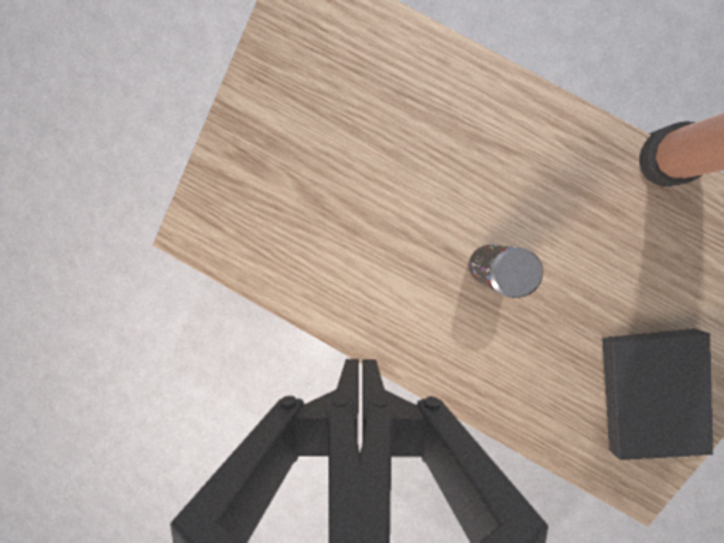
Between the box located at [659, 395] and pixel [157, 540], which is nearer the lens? The box located at [659, 395] is closer to the camera.
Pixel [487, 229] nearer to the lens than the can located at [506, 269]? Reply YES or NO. NO
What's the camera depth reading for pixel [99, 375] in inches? Pixel [99, 375] sits about 56.4 inches away.
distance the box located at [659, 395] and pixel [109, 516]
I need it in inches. roughly 89.3 inches
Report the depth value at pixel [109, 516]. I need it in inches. Approximately 60.0 inches.
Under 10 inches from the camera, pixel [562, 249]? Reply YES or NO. NO
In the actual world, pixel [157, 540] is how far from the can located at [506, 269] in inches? roughly 83.5 inches
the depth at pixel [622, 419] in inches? Roughly 19.4 inches from the viewpoint.
